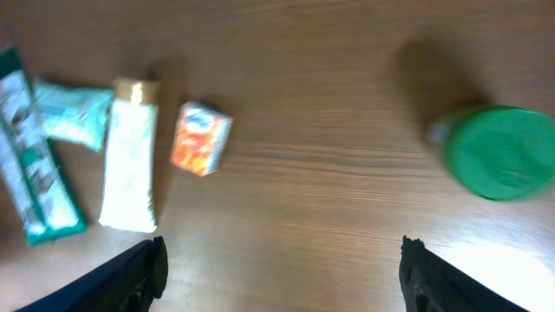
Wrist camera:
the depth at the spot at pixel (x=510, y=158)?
0.190 meters
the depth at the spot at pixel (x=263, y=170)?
0.337 meters
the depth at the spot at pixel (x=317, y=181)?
0.320 meters
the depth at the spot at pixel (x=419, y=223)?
0.295 meters
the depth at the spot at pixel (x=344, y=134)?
0.300 meters
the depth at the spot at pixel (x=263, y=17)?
0.302 meters
